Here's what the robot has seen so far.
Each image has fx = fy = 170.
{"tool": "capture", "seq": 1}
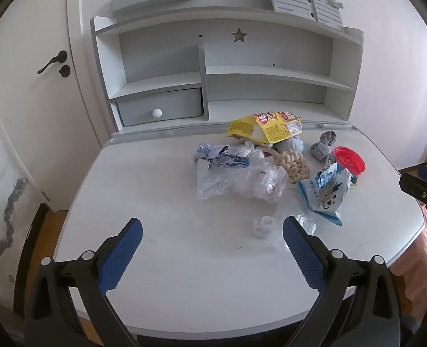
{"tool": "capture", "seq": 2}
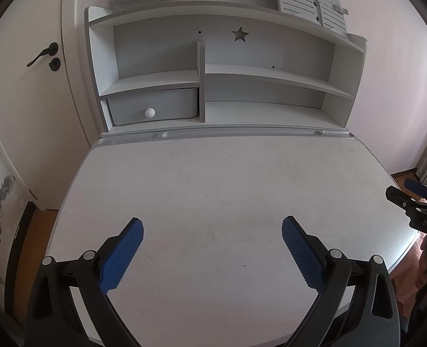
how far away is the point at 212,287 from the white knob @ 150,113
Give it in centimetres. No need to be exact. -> 37 cm
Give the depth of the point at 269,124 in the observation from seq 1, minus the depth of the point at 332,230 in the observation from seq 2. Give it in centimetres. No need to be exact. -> 9 cm
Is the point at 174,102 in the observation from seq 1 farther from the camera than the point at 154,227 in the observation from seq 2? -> Yes
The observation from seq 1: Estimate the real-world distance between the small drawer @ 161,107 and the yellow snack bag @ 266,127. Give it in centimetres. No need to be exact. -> 27 cm
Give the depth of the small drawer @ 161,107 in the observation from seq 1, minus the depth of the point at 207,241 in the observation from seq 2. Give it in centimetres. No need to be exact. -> 21 cm
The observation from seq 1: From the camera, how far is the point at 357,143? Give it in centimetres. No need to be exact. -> 36 cm
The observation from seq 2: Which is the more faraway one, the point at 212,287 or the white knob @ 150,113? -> The white knob @ 150,113
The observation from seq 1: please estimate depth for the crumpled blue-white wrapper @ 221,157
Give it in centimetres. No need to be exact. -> 22 cm
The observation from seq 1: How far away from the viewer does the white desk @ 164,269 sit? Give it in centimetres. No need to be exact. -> 18 cm
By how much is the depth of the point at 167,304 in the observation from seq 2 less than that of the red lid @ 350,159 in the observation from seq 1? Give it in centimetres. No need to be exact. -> 16 cm
